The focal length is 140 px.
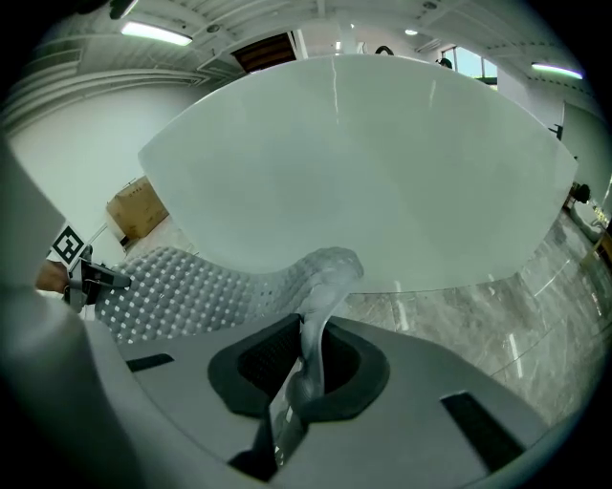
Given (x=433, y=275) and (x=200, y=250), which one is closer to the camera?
(x=433, y=275)

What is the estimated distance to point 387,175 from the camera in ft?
0.630

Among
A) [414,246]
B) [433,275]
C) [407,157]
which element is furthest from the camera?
[433,275]

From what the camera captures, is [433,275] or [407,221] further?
[433,275]

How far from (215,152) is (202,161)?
0.039 meters

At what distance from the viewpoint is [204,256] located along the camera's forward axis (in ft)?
1.524

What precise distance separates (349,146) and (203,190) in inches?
11.34

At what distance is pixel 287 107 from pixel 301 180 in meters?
0.109

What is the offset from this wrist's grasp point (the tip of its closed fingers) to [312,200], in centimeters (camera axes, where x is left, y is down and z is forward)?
(-2.2, -12.5, 13.9)

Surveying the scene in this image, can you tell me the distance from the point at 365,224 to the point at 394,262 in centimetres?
15.4

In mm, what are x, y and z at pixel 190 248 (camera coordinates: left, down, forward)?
(771, 51, 838)

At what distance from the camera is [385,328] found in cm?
36.0

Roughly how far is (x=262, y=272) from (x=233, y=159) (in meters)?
0.348

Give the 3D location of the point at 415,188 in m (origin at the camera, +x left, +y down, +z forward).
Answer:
(-0.184, -0.087, 0.196)

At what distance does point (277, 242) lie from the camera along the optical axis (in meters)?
0.342

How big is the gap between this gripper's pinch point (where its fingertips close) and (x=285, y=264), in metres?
0.302

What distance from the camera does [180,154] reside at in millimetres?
201

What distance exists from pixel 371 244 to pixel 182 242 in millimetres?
1271

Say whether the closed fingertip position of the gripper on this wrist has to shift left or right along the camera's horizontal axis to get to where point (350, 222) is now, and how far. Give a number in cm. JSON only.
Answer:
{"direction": "right", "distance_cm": 9.7}

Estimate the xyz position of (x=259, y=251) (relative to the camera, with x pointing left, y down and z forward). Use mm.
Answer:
(120, 28, 382)

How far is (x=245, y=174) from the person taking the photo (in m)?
0.225

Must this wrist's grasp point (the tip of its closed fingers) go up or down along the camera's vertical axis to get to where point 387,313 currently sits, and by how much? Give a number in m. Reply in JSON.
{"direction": "down", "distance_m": 0.176}

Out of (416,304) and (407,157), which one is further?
(416,304)

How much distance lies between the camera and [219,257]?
44.3cm

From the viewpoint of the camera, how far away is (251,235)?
1.107 feet

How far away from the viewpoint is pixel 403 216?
0.778ft

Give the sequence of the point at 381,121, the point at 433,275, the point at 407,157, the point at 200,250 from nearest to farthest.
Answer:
the point at 381,121 < the point at 407,157 < the point at 433,275 < the point at 200,250
